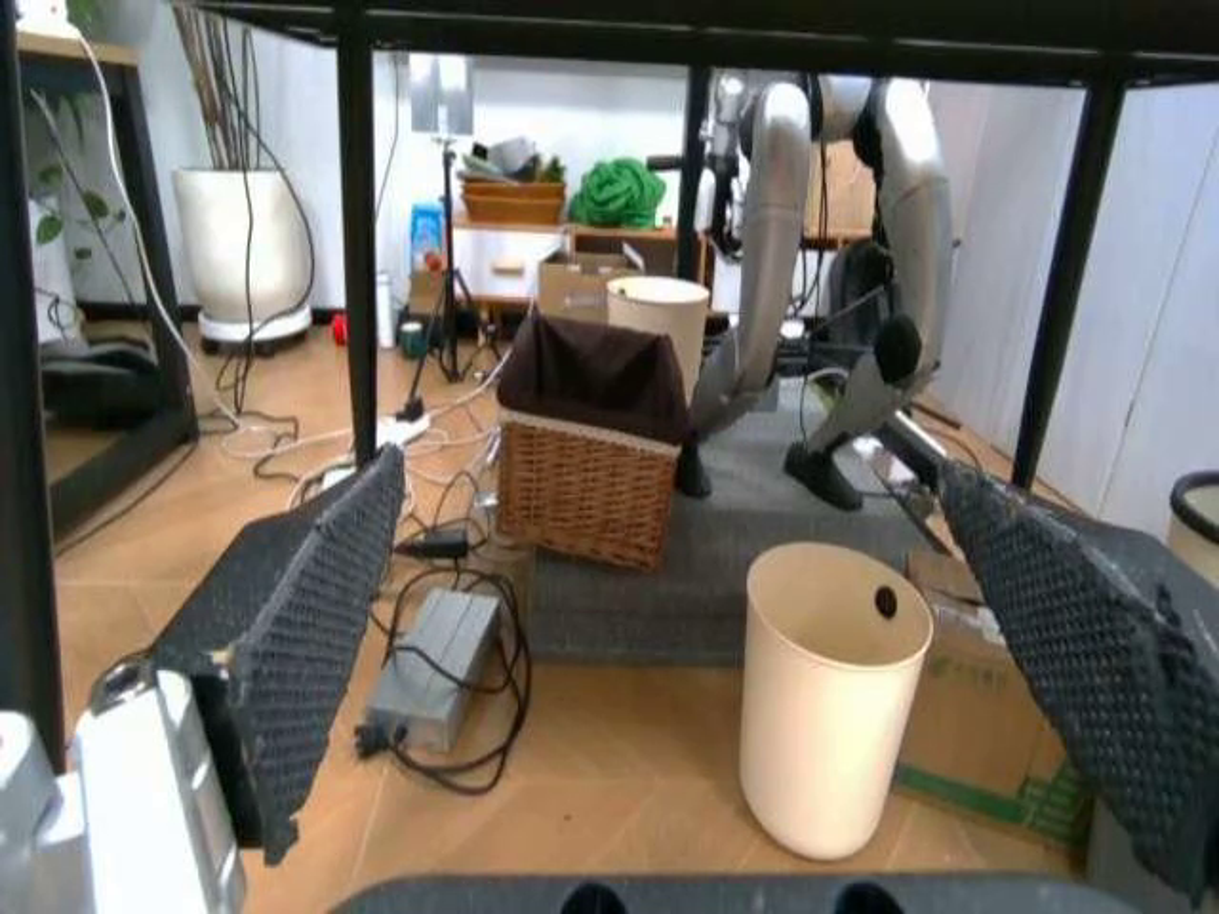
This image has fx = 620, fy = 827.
1. Whats the length of the wicker basket seen at <585, 490>
In millimeters, please.
290 mm.
2. camera to the wicker basket seen at <585, 490> distance pls
In millimeters, please.
1054 mm.
